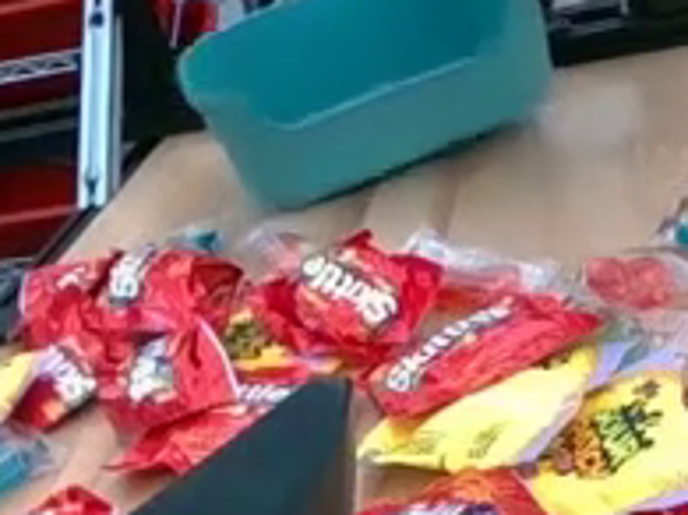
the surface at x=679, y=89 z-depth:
65cm
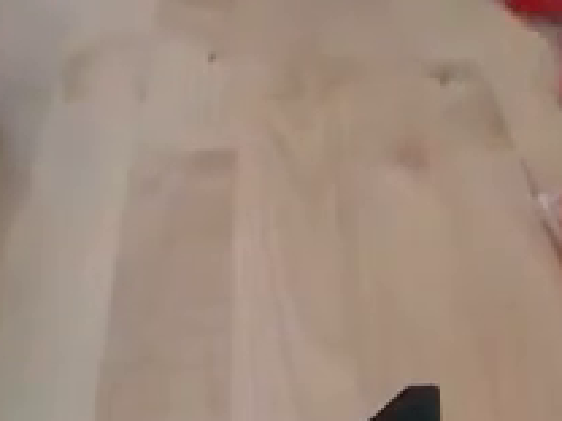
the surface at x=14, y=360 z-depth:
35cm
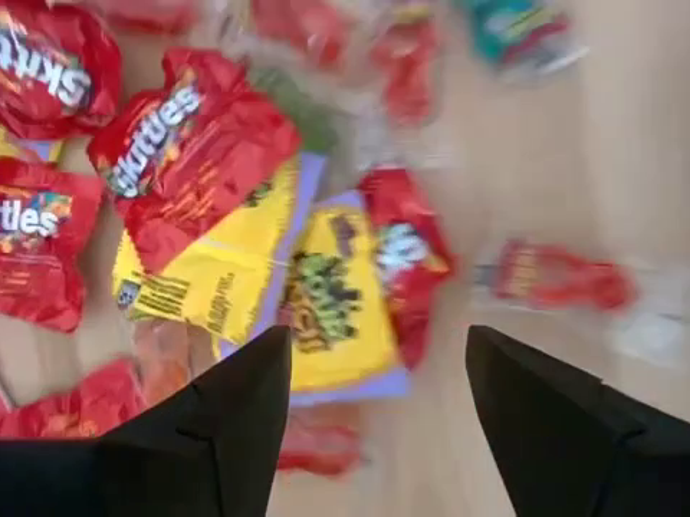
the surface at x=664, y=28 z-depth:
18cm
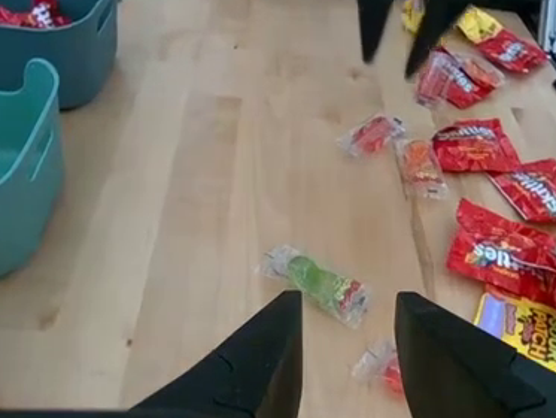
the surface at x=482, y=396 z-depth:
6cm
